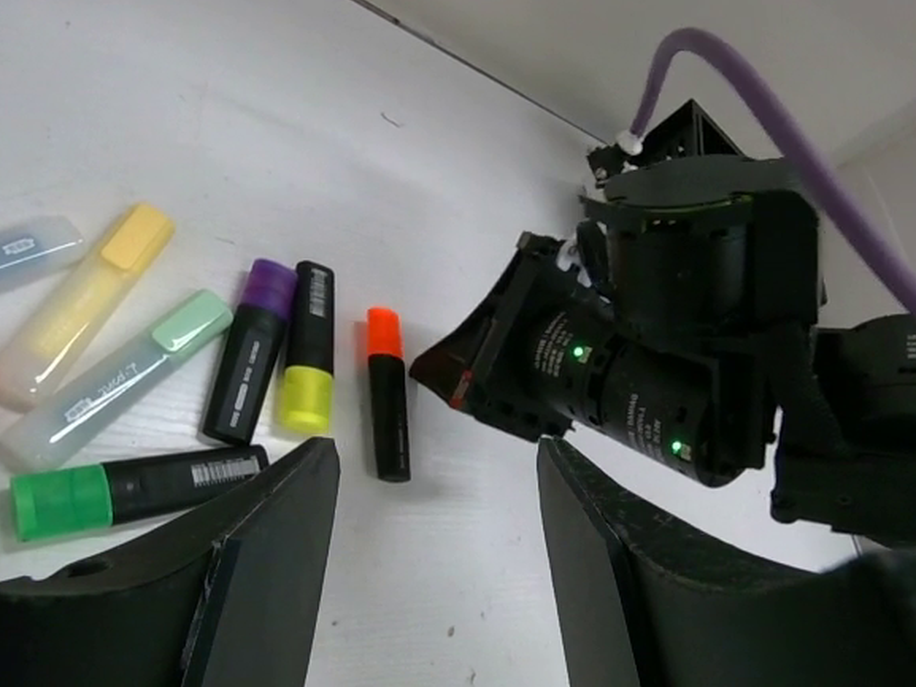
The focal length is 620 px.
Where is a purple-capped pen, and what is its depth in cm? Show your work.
Position in the image: (256, 337)
Opposite edges: (226, 345), (275, 360)
Span in the image = √((275 − 226)² + (360 − 345)²) = 51 px
Actual span ≈ 2.5 cm
Distance from the camera = focal length × actual span / span in the image = 620 × 2.5 / 51 = 30.4 cm
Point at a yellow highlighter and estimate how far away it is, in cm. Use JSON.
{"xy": [27, 373], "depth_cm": 25.8}
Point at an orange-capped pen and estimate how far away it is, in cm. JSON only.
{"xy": [386, 368], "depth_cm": 36.4}
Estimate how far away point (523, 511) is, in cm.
40.9
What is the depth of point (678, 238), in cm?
20.1
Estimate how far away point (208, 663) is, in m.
0.07
